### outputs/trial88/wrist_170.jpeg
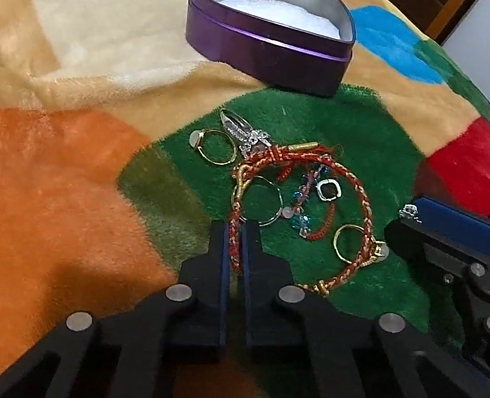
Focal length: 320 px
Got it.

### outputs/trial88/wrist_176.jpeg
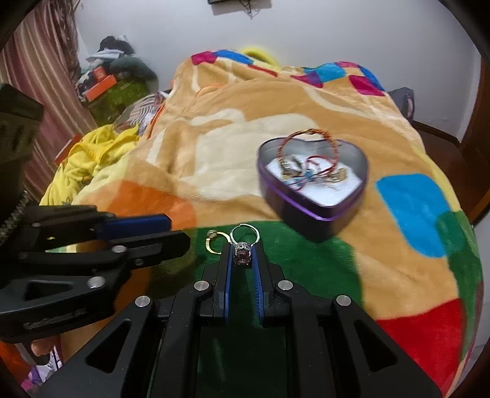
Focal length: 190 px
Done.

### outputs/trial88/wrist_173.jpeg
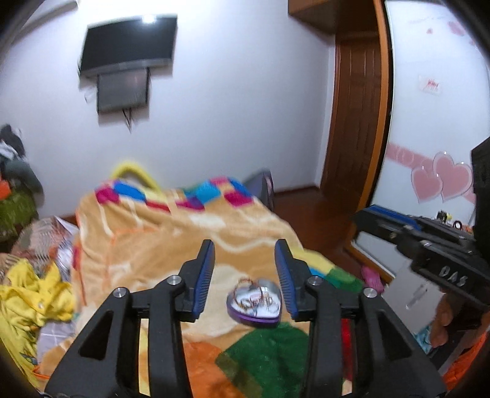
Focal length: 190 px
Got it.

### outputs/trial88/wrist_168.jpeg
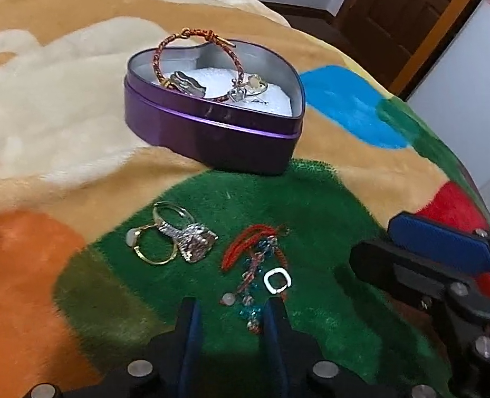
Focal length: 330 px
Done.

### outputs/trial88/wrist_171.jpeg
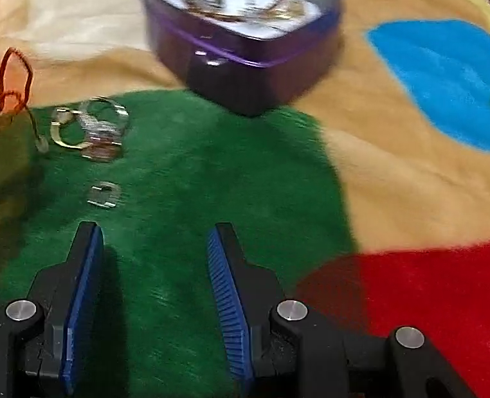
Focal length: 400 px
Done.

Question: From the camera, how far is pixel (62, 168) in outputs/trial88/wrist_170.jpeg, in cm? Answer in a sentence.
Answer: Pixel (62, 168) in outputs/trial88/wrist_170.jpeg appears at a camera distance of 10.9 cm.

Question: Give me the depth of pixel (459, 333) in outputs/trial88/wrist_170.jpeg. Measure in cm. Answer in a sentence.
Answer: The z-distance from the camera to pixel (459, 333) in outputs/trial88/wrist_170.jpeg is 12.2 cm.

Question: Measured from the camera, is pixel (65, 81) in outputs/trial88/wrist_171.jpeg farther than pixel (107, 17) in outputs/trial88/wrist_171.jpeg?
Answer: no

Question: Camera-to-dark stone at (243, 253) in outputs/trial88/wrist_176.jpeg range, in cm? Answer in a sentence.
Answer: In camera coordinates, the dark stone at (243, 253) in outputs/trial88/wrist_176.jpeg has a depth of 12.6 cm.

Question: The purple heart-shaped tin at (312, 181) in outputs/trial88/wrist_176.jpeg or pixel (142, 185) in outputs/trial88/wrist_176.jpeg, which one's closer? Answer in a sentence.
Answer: Looking at pixel (142, 185) in outputs/trial88/wrist_176.jpeg and the purple heart-shaped tin at (312, 181) in outputs/trial88/wrist_176.jpeg, what sits nearer the lens is the purple heart-shaped tin at (312, 181) in outputs/trial88/wrist_176.jpeg.

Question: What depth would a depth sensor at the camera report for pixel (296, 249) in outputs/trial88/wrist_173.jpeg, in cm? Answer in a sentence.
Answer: Pixel (296, 249) in outputs/trial88/wrist_173.jpeg appears at a camera distance of 47.7 cm.

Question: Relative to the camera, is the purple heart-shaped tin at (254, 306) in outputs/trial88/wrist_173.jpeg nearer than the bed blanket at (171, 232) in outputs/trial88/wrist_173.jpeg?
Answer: yes

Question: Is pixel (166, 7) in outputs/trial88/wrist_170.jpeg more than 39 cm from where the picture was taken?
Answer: no

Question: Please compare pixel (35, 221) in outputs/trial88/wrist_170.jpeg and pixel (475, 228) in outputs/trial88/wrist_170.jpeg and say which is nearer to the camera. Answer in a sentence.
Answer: Comparing pixel (35, 221) in outputs/trial88/wrist_170.jpeg and pixel (475, 228) in outputs/trial88/wrist_170.jpeg, the smaller distance from the camera belongs to pixel (35, 221) in outputs/trial88/wrist_170.jpeg.

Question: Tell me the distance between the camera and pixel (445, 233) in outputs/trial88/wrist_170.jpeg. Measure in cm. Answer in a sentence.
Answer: Pixel (445, 233) in outputs/trial88/wrist_170.jpeg sits 14.3 cm from the camera.

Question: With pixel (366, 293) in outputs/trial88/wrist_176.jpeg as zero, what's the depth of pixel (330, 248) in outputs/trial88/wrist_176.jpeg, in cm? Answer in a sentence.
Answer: Subtracting the depth of pixel (366, 293) in outputs/trial88/wrist_176.jpeg from that of pixel (330, 248) in outputs/trial88/wrist_176.jpeg gives 2.8 cm.

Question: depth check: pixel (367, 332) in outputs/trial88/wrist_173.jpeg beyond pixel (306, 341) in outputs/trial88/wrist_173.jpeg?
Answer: no

